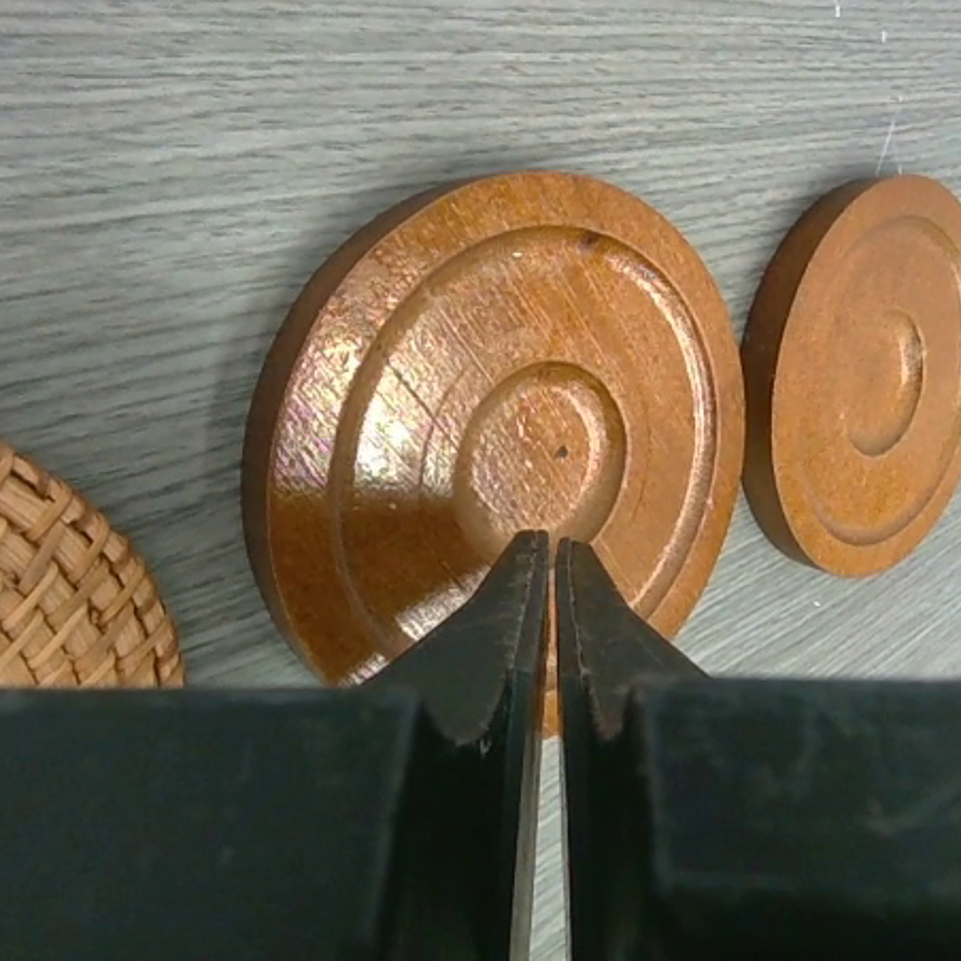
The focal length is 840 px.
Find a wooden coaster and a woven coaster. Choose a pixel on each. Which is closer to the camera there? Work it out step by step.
Wooden coaster: pixel (868, 343), depth ≈ 22.2 cm
Woven coaster: pixel (13, 587), depth ≈ 10.9 cm
Depths: 10.9 < 22.2
Closer: woven coaster
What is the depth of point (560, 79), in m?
0.15
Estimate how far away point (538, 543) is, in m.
0.14
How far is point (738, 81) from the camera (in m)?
0.18
